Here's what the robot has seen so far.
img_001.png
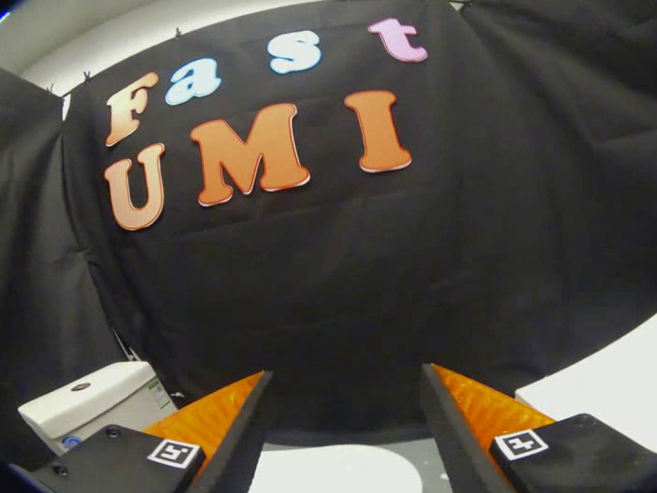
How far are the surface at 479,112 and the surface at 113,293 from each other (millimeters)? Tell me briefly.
Best guess: 1699 millimetres.
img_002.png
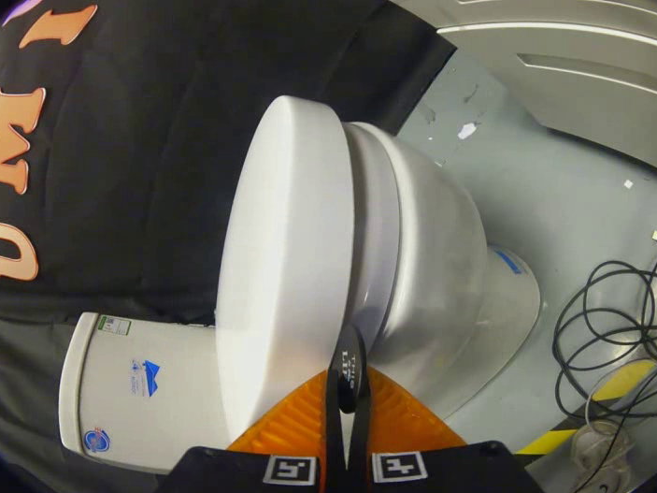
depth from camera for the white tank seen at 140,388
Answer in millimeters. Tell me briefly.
395 millimetres from the camera.
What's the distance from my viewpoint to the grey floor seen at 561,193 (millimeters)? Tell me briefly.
Looks like 425 millimetres.
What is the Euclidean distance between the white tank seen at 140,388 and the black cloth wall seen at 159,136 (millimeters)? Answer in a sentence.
My estimate is 754 millimetres.
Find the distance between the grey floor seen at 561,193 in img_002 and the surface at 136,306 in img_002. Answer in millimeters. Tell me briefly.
Close to 1466 millimetres.
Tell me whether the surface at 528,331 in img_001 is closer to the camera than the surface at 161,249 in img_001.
yes
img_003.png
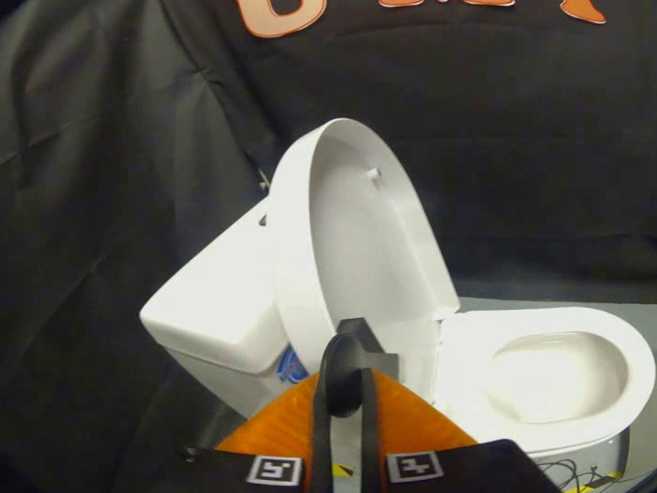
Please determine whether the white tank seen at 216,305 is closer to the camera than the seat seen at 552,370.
yes
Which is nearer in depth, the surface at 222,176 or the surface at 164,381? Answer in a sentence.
That's the surface at 164,381.
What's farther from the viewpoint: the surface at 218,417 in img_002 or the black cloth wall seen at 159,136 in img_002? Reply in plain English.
The black cloth wall seen at 159,136 in img_002, by depth.
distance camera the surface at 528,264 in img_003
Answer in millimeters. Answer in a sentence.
That's 968 millimetres.
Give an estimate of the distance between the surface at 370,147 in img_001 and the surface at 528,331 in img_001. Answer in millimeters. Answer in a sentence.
My estimate is 954 millimetres.
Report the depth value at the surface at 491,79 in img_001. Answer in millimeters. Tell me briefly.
Close to 926 millimetres.
